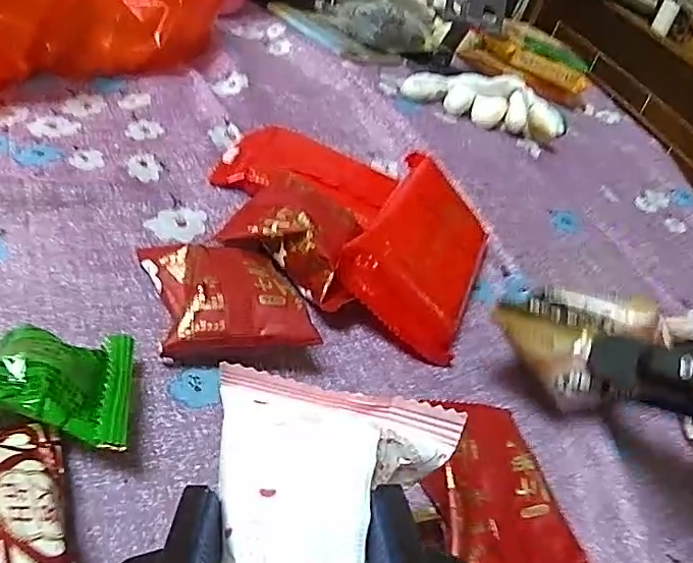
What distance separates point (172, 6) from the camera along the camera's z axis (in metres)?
0.332

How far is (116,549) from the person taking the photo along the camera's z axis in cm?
14.8

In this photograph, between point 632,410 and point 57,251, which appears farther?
point 632,410

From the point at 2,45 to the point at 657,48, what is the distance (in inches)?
48.18

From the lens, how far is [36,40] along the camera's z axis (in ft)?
0.935

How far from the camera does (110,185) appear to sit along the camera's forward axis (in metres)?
0.257

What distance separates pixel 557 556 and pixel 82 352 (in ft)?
0.532

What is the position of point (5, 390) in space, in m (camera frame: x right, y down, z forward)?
(-0.092, 0.028, 0.150)

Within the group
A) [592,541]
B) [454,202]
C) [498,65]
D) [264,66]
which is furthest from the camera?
[498,65]

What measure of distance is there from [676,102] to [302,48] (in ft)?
3.083

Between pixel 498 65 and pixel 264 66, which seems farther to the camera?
pixel 498 65

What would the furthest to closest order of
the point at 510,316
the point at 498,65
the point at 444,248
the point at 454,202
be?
the point at 498,65 → the point at 454,202 → the point at 444,248 → the point at 510,316

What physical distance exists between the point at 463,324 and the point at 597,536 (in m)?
0.110

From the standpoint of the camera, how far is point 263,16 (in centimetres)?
50.0

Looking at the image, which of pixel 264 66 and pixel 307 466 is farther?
pixel 264 66

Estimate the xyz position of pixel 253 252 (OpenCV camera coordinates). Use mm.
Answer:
(-36, -11, 241)

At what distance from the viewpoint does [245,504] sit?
0.112 metres

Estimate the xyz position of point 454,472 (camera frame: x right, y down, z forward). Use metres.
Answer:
(0.034, 0.059, 0.188)

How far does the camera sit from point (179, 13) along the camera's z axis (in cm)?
33.7

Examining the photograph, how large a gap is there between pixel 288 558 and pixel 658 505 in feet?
0.646

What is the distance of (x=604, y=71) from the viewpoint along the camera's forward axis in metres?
1.251

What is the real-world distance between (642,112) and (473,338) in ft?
3.623

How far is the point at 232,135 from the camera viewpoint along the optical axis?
12.59 inches
